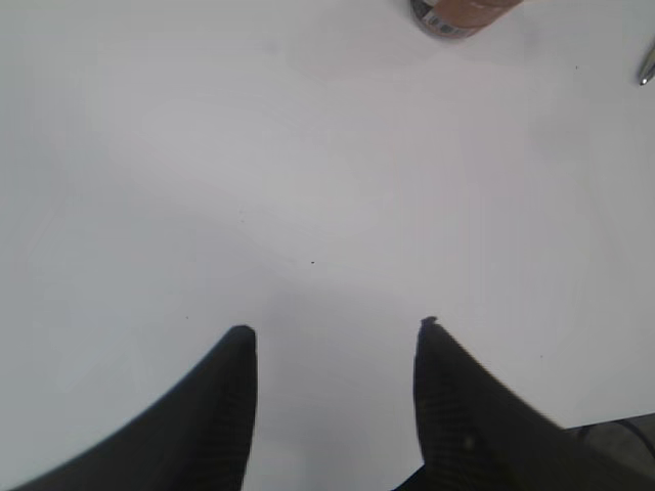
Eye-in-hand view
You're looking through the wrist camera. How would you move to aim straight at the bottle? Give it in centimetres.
Right: 6.7 cm, then up: 8.0 cm
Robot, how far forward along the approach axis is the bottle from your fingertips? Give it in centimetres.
19.5 cm
